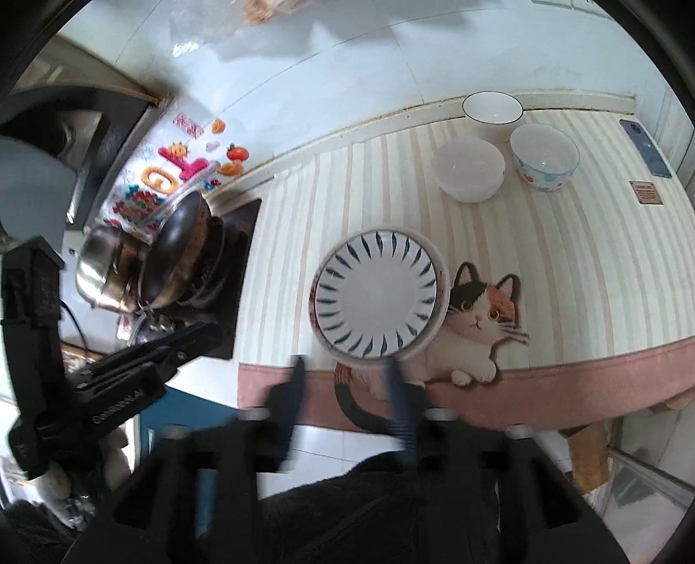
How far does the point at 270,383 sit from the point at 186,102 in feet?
2.013

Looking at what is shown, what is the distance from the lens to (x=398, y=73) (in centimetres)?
36.1

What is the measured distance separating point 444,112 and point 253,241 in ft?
1.672

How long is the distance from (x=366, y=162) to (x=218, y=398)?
590mm

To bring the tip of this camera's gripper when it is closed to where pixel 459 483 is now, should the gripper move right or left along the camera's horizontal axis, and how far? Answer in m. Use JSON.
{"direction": "right", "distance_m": 0.028}

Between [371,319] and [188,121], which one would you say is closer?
[371,319]

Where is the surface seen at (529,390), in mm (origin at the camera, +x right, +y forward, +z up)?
(231, 263, -121)

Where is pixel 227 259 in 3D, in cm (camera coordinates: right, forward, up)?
(-28.4, 59.8, 8.4)

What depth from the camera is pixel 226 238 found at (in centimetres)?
65.0

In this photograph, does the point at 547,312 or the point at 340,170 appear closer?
the point at 547,312

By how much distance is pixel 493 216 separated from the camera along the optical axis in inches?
13.73

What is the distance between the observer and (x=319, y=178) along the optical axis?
0.548 m

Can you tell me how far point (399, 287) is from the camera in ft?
1.206

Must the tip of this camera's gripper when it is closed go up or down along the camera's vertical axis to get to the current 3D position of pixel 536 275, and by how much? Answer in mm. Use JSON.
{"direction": "up", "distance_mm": 62}

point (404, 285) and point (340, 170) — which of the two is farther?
point (340, 170)

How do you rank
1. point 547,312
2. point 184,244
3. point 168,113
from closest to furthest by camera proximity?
1. point 547,312
2. point 168,113
3. point 184,244

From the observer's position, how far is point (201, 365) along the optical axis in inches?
22.30

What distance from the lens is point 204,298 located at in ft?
1.914

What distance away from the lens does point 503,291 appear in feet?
1.040

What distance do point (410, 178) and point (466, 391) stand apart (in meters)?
0.359

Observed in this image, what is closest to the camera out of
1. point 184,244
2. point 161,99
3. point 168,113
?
point 161,99

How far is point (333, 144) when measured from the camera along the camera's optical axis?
539 millimetres

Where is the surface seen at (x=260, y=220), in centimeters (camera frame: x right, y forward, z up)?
(-20.5, 60.5, 17.8)

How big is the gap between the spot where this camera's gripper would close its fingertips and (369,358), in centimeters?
21.6

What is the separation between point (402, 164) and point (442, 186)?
127mm

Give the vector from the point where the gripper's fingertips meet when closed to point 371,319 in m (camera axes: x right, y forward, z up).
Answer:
(0.035, 0.243, 0.002)

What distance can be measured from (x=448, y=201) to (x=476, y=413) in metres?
0.317
